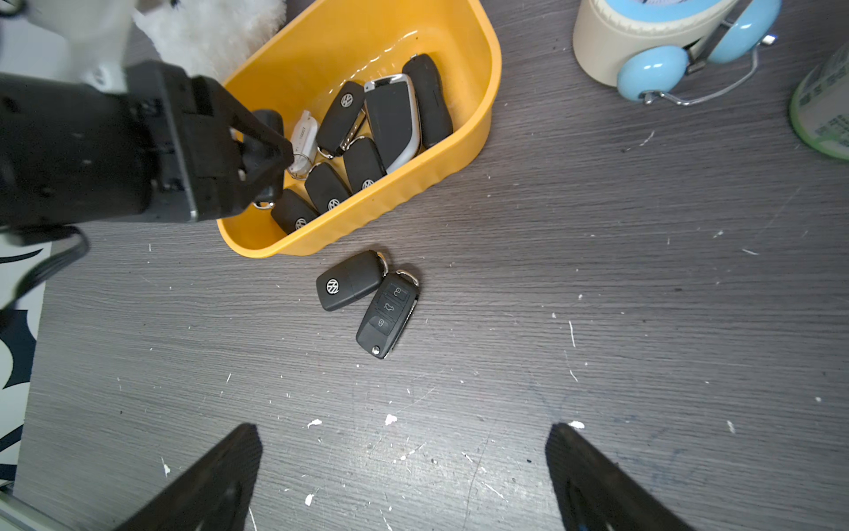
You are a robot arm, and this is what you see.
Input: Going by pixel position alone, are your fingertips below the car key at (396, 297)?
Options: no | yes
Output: yes
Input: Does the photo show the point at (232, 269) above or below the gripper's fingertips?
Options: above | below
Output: above
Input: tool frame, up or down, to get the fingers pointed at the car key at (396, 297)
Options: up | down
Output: down
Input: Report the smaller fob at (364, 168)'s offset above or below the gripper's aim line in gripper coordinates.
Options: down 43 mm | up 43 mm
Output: up 43 mm
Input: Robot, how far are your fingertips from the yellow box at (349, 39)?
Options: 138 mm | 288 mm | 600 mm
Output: 288 mm
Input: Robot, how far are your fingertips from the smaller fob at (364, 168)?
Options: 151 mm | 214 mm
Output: 214 mm
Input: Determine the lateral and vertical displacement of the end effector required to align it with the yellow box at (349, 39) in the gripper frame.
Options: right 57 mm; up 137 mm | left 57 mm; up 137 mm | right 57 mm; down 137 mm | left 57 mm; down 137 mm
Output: left 57 mm; up 137 mm
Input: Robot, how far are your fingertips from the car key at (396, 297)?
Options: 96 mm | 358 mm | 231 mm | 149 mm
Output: 149 mm
